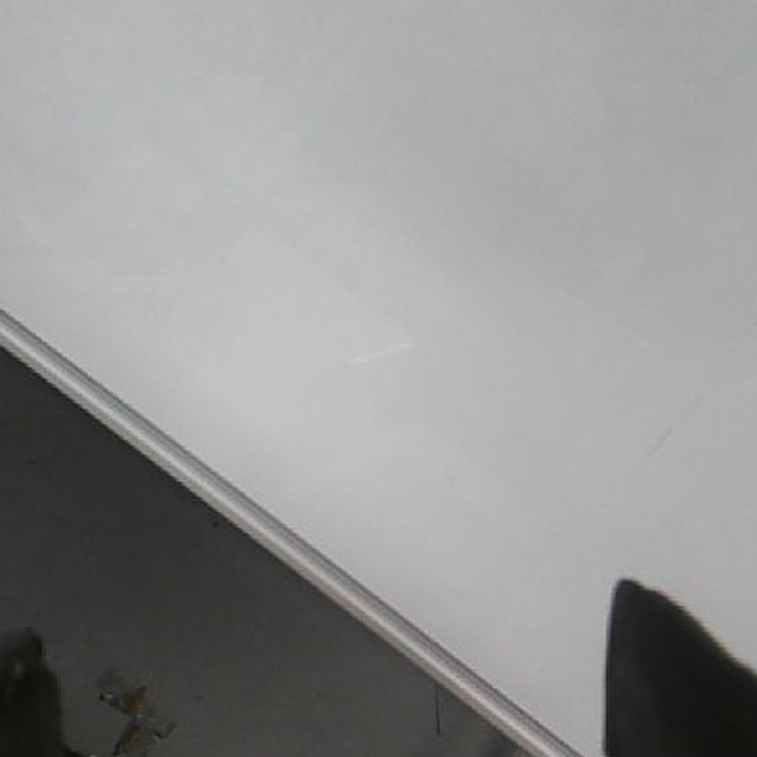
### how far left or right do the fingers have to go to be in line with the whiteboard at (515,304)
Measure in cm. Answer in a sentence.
The arm's lateral step to align the jaws with the whiteboard at (515,304) is 6.5 cm to the right.

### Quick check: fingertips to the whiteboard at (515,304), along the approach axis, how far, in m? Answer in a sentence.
The forward offset of the whiteboard at (515,304) from the gripper's fingertips along the gripper's axis is 0.239 m.

